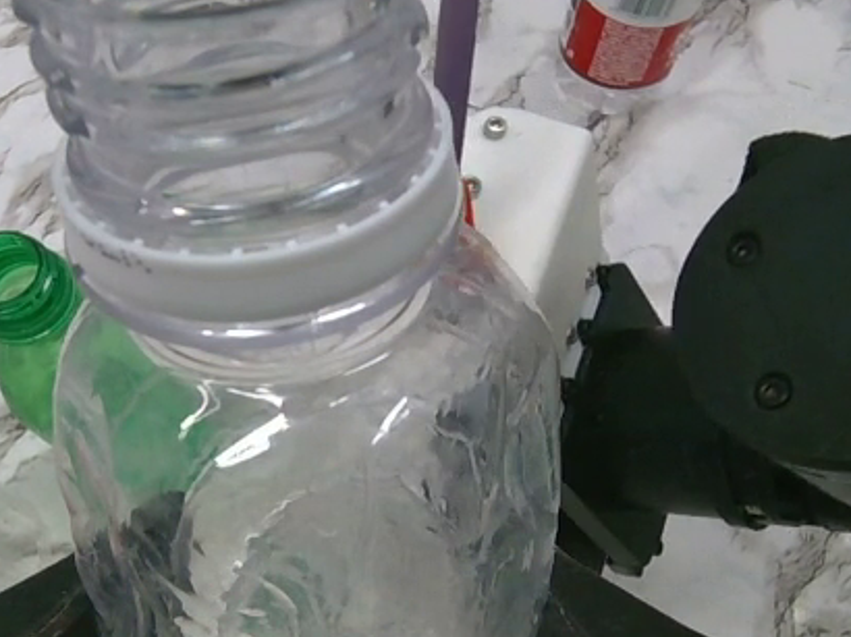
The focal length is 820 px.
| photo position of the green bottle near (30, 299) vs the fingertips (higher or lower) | higher |
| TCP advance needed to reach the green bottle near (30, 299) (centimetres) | 9.3 |
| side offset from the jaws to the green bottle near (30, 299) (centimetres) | left by 9.0 |
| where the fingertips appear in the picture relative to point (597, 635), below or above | above |
